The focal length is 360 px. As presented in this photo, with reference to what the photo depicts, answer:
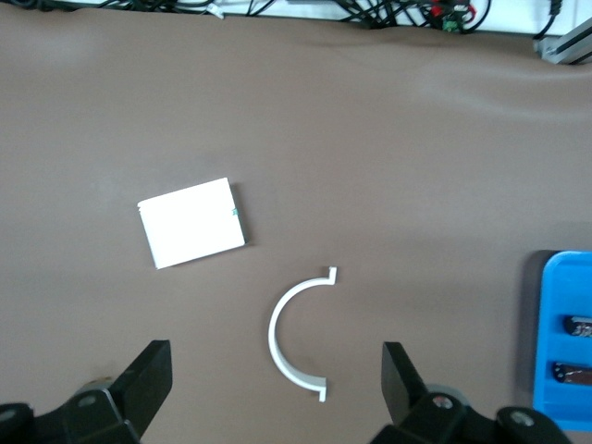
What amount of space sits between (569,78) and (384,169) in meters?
0.314

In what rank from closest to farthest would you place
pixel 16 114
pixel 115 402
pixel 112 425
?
pixel 112 425 < pixel 115 402 < pixel 16 114

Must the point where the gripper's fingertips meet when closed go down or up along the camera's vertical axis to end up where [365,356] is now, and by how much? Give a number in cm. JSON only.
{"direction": "down", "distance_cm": 13.8}

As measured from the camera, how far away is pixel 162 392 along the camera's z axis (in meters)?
0.143

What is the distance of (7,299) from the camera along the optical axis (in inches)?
21.53

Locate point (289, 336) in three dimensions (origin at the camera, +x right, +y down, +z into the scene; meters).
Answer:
(-0.015, 0.169, 0.549)

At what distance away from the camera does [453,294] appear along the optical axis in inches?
21.55

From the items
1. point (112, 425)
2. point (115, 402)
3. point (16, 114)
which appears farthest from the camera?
point (16, 114)

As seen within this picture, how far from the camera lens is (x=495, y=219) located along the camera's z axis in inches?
21.45

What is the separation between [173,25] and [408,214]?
45.7 centimetres

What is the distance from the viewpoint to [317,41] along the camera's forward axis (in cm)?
54.0

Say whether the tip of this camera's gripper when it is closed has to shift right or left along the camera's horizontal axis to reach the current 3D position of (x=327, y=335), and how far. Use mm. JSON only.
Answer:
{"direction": "right", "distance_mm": 55}

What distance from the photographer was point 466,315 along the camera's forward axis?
1.799 ft

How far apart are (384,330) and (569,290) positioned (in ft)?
0.953

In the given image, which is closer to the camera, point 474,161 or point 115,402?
point 115,402

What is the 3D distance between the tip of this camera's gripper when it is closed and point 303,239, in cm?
38.4

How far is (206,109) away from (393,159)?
0.293 meters

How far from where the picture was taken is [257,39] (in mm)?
540

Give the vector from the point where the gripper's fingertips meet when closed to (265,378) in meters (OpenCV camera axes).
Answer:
(-0.040, 0.173, 0.386)

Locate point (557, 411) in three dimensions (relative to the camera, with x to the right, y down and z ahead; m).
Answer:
(0.391, 0.280, 0.539)

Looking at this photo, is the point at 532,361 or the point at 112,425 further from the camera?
the point at 532,361

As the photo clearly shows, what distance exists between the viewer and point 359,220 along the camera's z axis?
545 millimetres

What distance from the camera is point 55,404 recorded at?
55.2cm

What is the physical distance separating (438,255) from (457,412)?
1.565 ft

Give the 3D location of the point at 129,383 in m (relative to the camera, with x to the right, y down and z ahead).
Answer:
(-0.055, 0.051, 0.116)

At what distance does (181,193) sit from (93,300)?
223mm

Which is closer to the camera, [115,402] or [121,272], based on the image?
[115,402]
